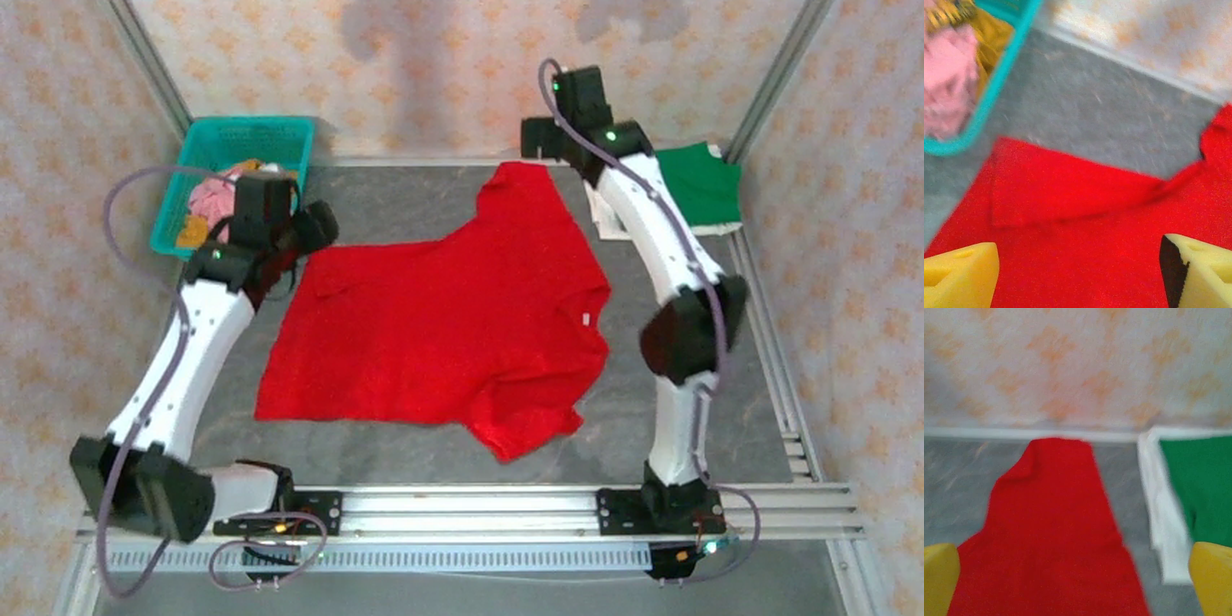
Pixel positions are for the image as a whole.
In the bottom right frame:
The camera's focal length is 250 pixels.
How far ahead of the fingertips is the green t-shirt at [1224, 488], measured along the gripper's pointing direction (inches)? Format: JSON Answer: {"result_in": 8.9}
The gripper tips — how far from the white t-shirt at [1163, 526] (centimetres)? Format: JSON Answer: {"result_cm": 29.4}
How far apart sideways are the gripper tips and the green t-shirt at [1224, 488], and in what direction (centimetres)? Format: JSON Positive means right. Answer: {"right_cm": 21.0}
